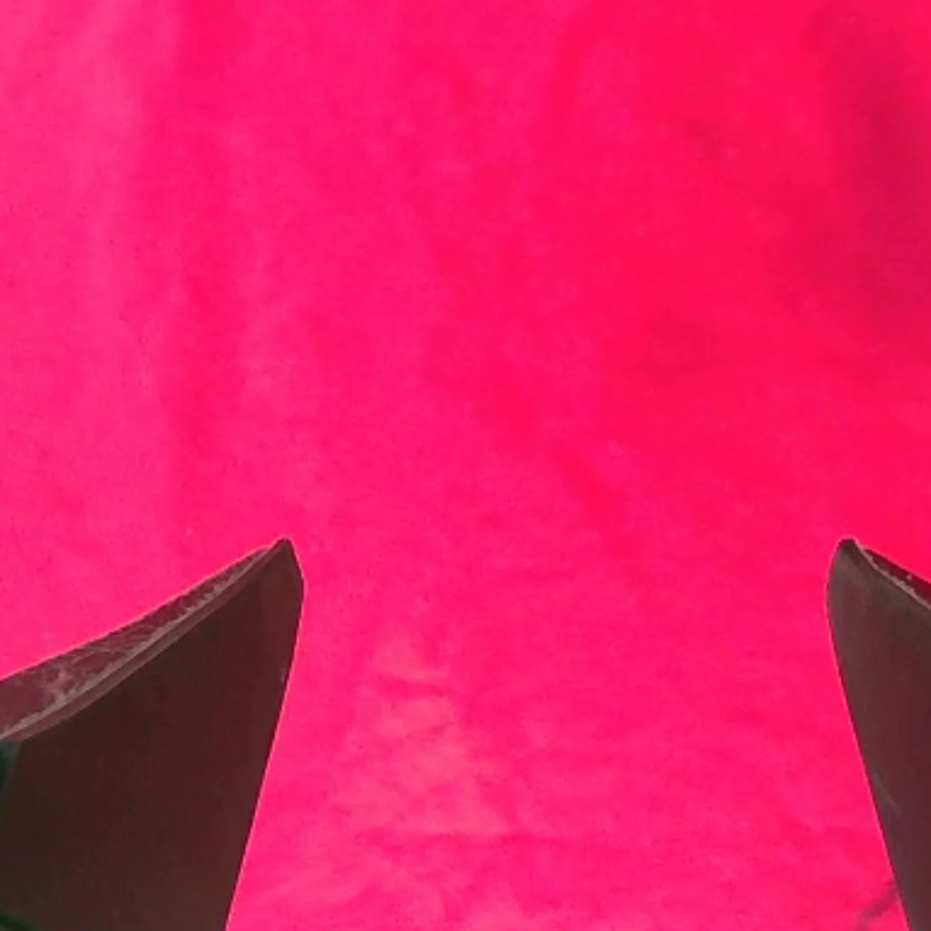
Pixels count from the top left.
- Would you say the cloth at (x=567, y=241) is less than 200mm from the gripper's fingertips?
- Yes.
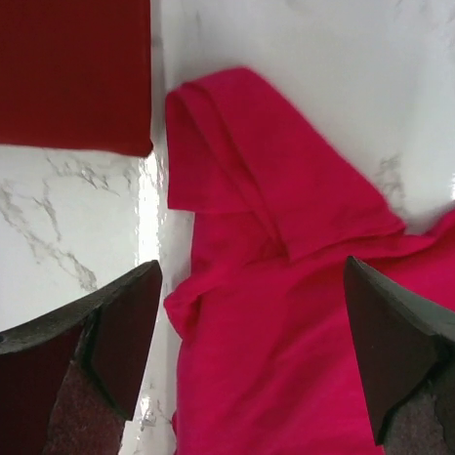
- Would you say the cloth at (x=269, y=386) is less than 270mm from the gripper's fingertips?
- Yes.
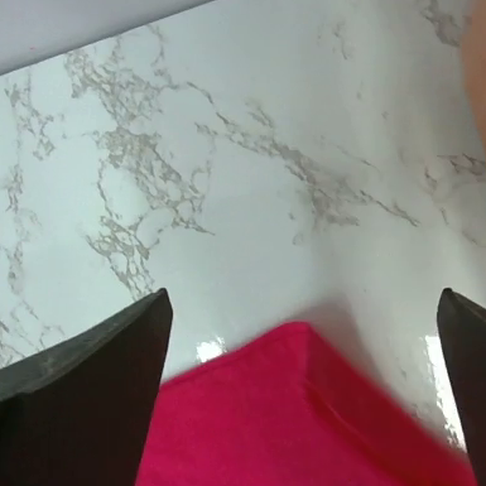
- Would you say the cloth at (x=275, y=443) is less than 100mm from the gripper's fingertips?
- No.
